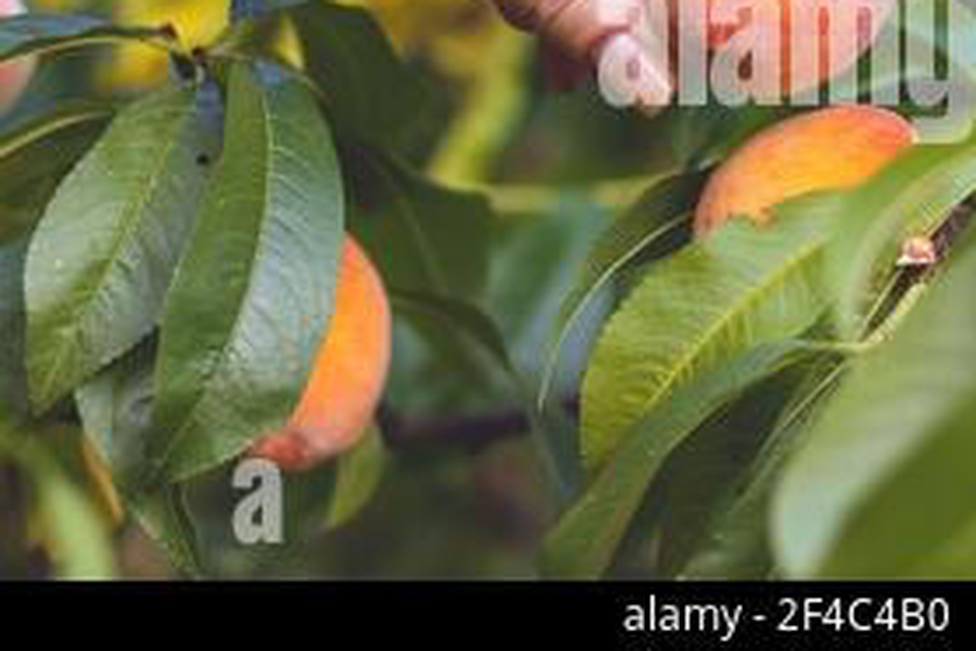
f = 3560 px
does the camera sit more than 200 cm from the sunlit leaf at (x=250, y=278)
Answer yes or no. no
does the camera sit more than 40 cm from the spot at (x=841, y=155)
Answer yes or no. yes
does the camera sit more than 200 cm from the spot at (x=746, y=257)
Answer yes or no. no
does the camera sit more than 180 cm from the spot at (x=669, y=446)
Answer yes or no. no
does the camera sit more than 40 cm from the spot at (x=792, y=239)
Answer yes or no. yes
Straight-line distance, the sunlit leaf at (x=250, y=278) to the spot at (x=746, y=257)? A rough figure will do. 5 in
